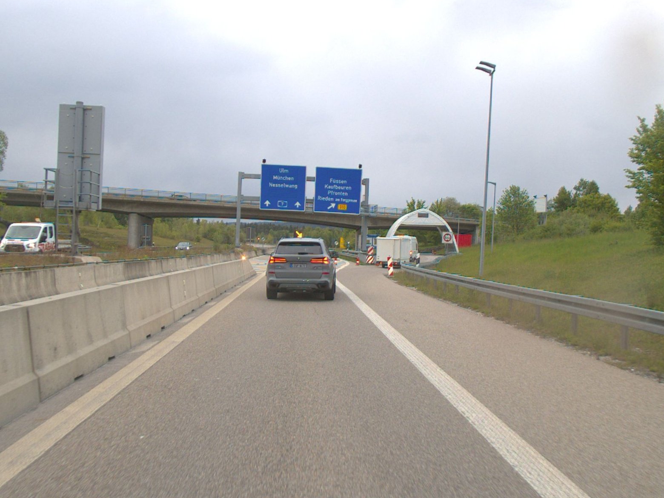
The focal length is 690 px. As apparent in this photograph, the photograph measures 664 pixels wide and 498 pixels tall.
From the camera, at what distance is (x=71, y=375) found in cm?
729

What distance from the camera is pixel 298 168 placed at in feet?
260

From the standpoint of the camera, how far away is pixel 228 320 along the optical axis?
1438 cm

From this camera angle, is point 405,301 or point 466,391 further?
point 405,301

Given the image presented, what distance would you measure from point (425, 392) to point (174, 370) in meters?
3.14

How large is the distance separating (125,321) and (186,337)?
1869mm

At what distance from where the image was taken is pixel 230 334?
12.0 meters

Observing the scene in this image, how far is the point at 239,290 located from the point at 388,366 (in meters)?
15.5

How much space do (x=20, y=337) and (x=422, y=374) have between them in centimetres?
465

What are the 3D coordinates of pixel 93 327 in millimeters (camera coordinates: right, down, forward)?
(-2916, 912, 8342)

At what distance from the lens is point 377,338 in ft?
38.6

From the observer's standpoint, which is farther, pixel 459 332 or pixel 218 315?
pixel 218 315

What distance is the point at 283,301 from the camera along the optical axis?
64.3 feet

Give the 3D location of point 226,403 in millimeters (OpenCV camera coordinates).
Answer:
(-1037, 1439, 6708)

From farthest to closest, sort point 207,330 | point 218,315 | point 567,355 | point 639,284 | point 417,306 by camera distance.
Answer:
point 639,284, point 417,306, point 218,315, point 207,330, point 567,355

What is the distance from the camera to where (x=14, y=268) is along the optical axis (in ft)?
54.7

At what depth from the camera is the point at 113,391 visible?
715 cm

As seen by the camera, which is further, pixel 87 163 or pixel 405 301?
pixel 87 163

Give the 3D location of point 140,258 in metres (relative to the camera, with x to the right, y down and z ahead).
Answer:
(-8.03, 0.38, 28.56)

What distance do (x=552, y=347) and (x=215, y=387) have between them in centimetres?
599

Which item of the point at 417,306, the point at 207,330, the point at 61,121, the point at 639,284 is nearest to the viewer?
the point at 207,330

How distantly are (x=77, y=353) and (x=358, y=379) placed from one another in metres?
3.21

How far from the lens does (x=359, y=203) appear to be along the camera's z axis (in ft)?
261
